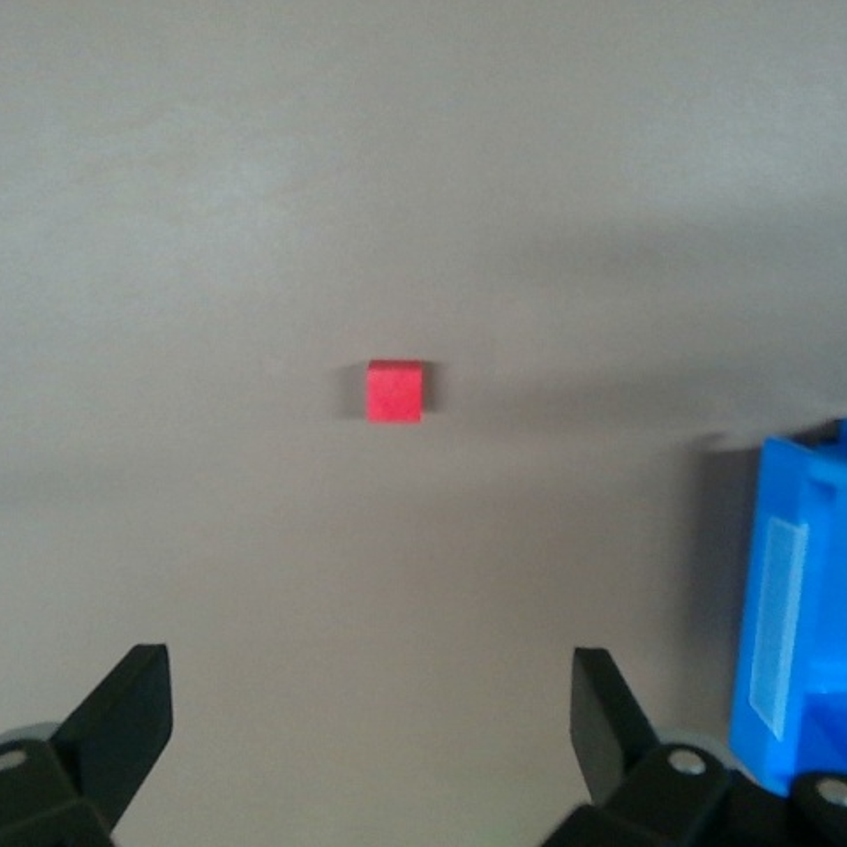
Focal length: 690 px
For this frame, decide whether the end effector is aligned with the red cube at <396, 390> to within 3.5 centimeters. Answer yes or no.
No.
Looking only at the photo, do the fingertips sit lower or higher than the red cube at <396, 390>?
Lower.
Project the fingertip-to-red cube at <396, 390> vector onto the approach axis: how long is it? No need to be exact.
28 centimeters.
